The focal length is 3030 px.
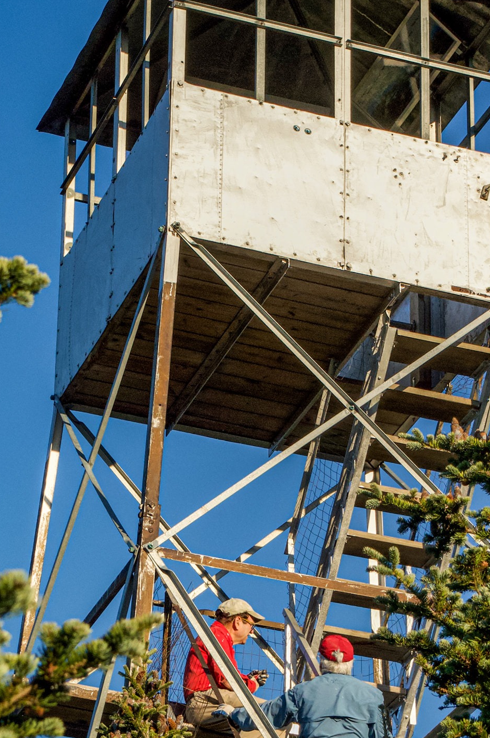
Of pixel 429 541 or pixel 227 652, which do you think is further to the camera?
pixel 227 652

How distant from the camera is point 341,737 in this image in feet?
65.3

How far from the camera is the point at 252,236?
26.1 meters

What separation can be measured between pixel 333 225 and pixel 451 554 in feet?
10.2

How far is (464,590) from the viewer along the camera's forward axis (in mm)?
17581

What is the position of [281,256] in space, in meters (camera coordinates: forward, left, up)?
(26.14, -0.31, 0.97)

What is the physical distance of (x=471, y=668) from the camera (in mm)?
16559

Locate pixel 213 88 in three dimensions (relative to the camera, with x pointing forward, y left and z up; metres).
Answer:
(31.58, 0.32, 2.91)

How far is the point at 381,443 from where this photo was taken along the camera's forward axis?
87.8 feet

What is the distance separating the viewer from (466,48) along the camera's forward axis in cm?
3089

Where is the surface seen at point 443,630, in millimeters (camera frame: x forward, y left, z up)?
(17489, -1152, -1515)

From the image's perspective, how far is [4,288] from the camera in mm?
10929

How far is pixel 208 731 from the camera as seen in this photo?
24935 mm

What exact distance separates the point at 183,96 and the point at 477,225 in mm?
3182

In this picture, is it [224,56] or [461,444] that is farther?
[224,56]

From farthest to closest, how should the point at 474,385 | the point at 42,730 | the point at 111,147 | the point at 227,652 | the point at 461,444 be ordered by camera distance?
the point at 111,147 → the point at 474,385 → the point at 227,652 → the point at 461,444 → the point at 42,730

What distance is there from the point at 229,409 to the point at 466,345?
4932mm

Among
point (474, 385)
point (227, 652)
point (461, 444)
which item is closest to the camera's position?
point (461, 444)

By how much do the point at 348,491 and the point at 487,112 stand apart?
4.88 m

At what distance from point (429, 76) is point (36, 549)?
6118mm

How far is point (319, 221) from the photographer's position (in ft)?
87.8

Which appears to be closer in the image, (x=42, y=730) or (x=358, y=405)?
(x=42, y=730)

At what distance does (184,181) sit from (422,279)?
99.2 inches
